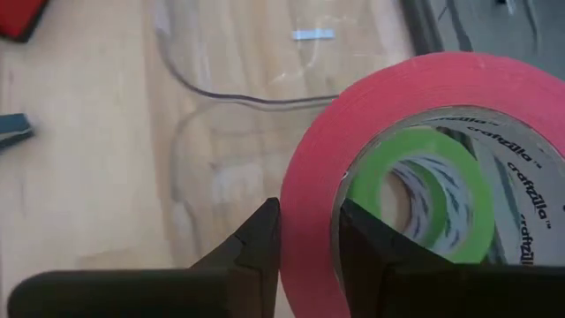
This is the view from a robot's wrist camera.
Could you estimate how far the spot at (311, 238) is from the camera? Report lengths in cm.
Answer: 9.7
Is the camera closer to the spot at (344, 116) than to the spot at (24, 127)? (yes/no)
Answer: yes
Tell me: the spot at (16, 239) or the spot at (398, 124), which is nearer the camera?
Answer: spot at (398, 124)
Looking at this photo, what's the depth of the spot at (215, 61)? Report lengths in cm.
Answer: 26.5
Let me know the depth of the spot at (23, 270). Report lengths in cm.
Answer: 20.7
